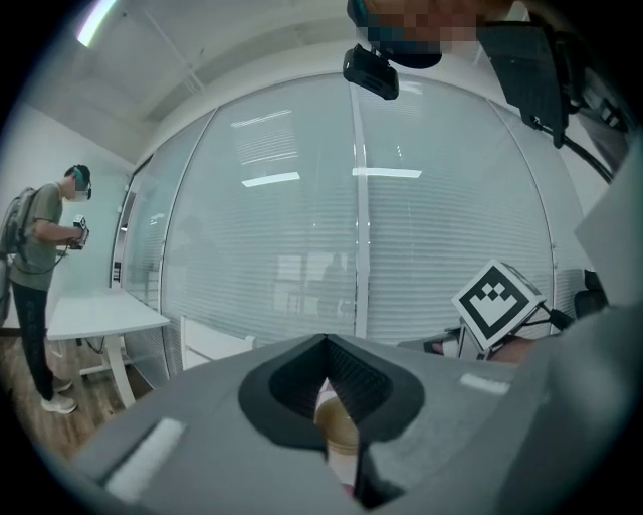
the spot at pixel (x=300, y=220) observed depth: 51 cm
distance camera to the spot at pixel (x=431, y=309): 41 cm
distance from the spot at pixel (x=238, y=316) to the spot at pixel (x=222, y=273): 18 cm
